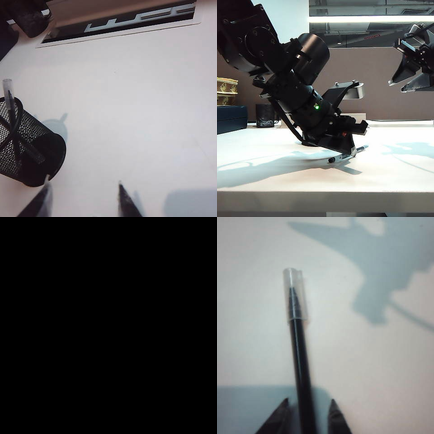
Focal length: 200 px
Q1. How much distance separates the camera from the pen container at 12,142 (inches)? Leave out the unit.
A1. 8.8

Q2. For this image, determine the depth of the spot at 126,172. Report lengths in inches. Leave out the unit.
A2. 9.6

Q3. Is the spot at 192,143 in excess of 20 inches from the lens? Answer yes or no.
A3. No

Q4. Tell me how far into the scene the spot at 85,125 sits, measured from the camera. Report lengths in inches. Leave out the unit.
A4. 12.3

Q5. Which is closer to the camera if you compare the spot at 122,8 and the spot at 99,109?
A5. spot at 99,109

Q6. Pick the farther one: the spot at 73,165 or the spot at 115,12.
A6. spot at 115,12

